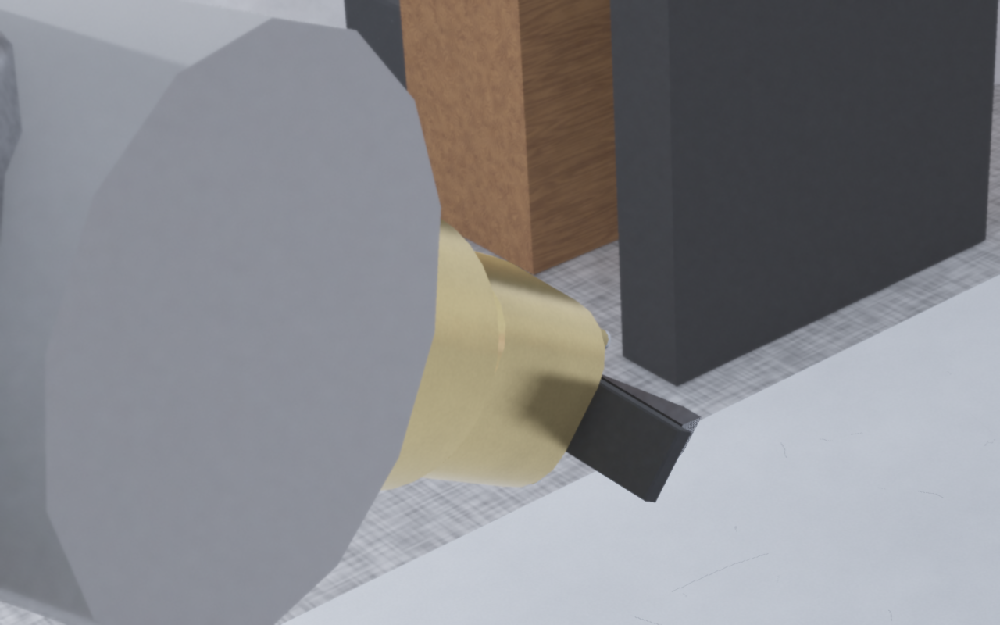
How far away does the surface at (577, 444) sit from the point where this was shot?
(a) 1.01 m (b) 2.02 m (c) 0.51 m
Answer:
c
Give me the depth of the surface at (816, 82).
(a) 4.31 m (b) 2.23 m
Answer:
b
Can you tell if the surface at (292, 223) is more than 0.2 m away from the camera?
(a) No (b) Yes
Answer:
b
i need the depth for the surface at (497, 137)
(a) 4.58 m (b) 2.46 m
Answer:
b
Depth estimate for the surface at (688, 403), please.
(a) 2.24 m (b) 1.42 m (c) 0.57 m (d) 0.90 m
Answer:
a
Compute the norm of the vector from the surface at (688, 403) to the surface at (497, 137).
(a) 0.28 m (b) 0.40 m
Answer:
b
